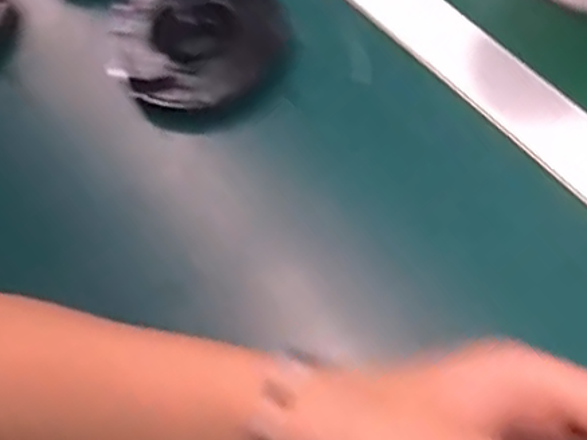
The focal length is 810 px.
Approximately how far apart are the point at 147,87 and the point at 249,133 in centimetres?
7.1

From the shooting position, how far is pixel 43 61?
1.646 feet

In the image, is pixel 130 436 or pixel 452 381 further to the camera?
pixel 130 436

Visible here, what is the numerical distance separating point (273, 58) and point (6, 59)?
7.02 inches

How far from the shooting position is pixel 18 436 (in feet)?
1.071

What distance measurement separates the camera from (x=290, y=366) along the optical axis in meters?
0.256

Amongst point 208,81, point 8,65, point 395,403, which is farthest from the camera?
point 8,65

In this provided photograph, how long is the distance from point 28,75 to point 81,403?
0.269m

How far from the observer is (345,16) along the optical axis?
0.462m

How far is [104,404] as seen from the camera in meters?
0.306

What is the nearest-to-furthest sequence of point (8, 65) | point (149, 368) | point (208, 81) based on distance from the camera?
1. point (149, 368)
2. point (208, 81)
3. point (8, 65)

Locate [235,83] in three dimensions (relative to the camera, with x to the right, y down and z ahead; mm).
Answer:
(-33, -78, 458)

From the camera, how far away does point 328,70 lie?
0.474m

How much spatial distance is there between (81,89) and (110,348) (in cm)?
24.1

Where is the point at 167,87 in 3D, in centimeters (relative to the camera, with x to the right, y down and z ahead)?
(-7.1, -7.5, 45.7)

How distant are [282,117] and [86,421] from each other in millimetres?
233

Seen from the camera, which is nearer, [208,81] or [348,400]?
[348,400]

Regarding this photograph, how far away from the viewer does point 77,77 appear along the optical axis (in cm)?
49.3

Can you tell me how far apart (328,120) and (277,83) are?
41 mm

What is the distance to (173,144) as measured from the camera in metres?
0.505

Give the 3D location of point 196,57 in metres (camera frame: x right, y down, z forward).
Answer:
(-0.056, -0.094, 0.467)

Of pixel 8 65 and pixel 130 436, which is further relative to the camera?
pixel 8 65

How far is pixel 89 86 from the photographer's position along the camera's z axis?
0.494 metres
